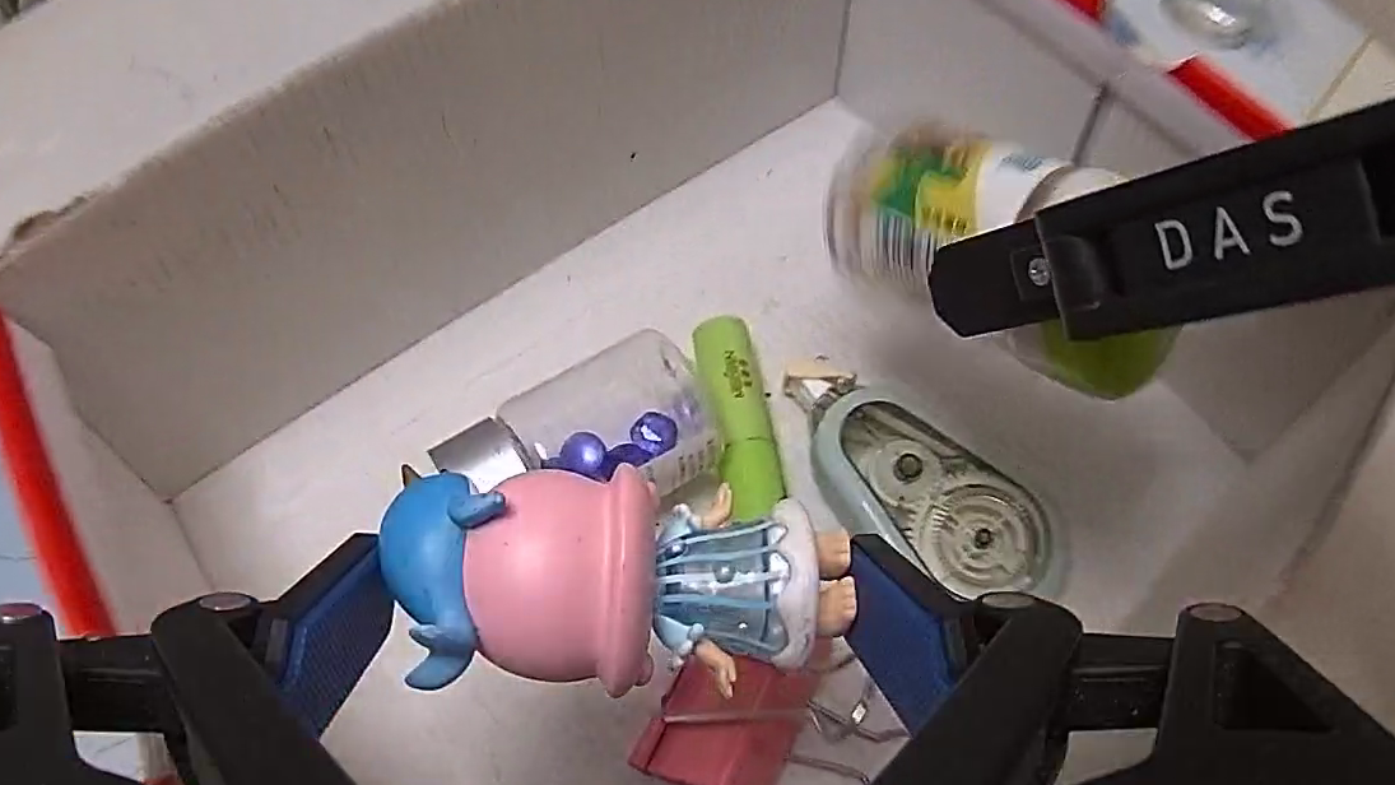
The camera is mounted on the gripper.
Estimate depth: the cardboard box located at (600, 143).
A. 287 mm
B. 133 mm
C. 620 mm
A
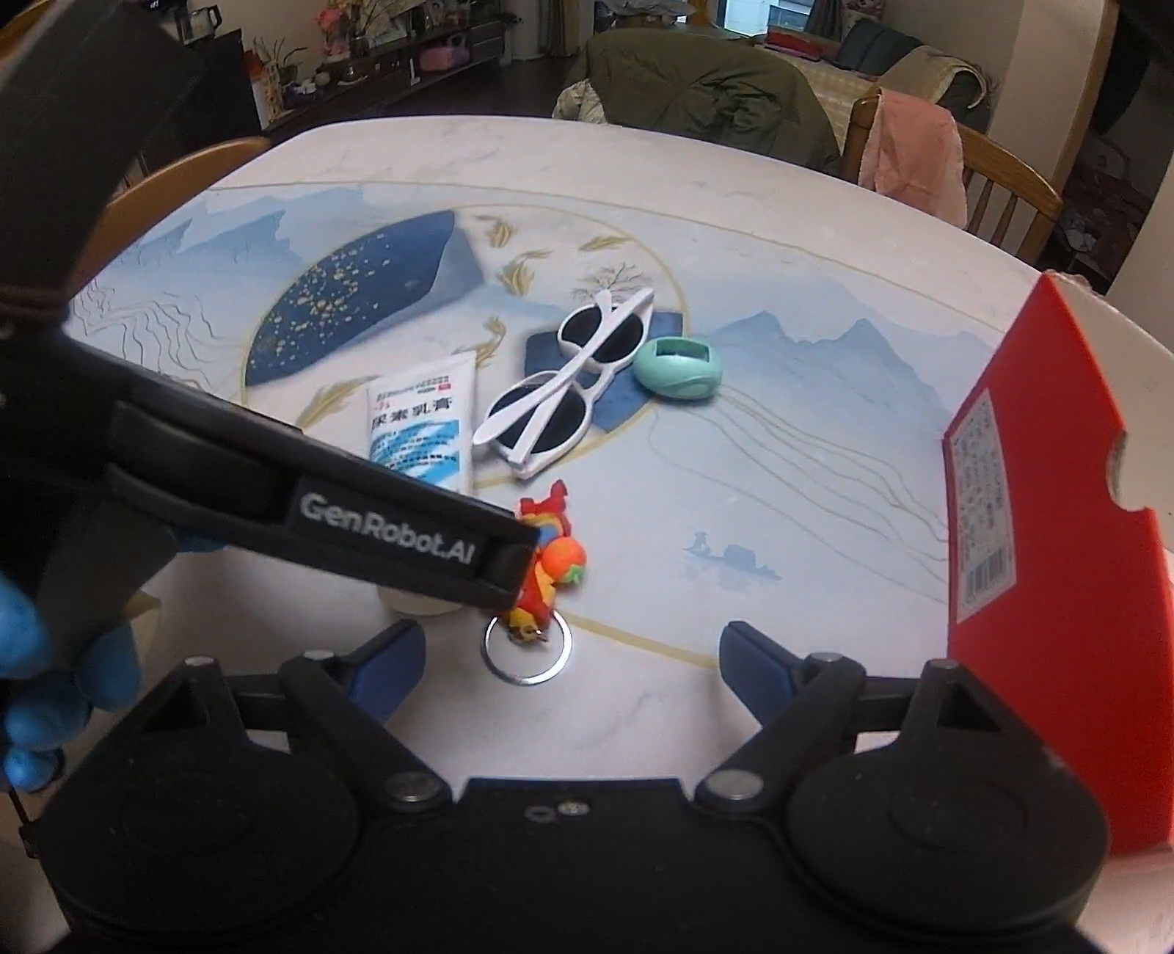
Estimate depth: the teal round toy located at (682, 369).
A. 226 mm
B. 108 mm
A
